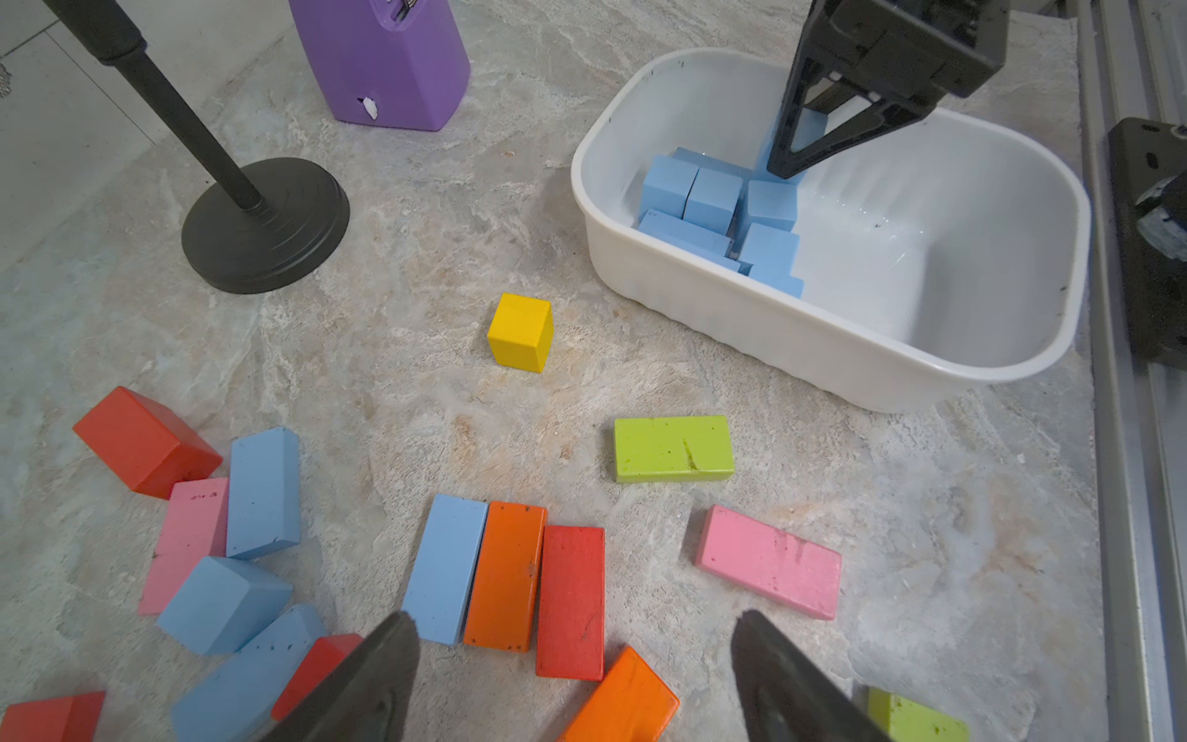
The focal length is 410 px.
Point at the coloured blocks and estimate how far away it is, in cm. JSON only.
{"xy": [572, 597], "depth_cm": 18.4}
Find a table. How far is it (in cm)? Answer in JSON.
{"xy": [386, 358], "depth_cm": 25.6}
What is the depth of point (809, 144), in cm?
23.1
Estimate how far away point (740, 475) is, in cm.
21.9
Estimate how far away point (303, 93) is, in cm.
36.9
